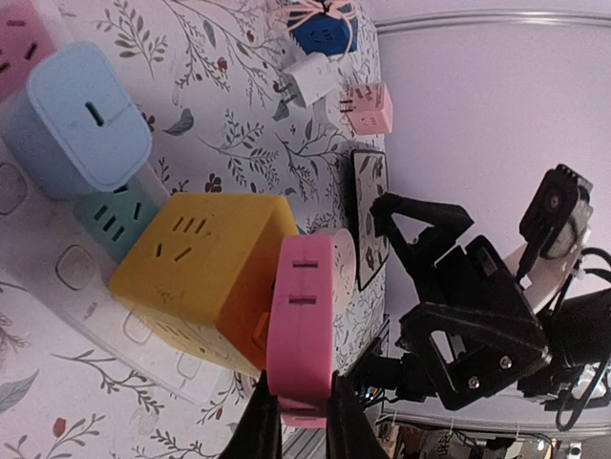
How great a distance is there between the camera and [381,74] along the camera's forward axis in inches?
29.14

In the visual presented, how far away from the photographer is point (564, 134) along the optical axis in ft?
1.798

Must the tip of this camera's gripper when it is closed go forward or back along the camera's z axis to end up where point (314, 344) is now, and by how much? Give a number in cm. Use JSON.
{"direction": "back", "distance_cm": 1.7}

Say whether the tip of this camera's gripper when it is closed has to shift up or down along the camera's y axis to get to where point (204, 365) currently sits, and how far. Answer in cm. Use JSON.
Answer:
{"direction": "down", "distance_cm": 4.8}

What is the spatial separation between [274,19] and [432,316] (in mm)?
301

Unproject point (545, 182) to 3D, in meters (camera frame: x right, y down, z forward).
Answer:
(0.148, -0.026, 0.159)

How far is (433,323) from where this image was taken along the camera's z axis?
13.2cm

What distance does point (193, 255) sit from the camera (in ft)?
0.359

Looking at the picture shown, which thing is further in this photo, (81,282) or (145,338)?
(145,338)

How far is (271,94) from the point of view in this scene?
11.20 inches

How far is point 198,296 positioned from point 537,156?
759mm

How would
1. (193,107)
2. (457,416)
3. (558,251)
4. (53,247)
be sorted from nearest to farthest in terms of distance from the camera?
(53,247)
(558,251)
(193,107)
(457,416)

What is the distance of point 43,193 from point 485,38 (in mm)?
869

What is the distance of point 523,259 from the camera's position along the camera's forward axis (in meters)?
0.176

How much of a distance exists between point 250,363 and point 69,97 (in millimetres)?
101

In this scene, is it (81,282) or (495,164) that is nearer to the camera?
(81,282)

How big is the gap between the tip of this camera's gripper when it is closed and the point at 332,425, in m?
0.029

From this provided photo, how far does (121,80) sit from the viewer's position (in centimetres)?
14.8

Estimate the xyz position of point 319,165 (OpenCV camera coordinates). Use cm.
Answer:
(2.0, -7.0, 38.1)

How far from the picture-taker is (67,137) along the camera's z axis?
6.6cm

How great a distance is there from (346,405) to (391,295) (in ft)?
2.364

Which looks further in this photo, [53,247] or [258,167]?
[258,167]

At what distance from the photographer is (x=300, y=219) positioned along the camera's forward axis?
339 mm

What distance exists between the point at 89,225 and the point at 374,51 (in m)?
0.698

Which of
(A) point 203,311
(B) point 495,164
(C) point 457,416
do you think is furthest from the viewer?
(C) point 457,416

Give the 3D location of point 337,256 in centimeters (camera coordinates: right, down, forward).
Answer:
(3.9, 3.5, 35.6)

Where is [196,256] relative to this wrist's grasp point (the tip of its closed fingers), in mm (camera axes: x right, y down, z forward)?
(-37, -41, 15)
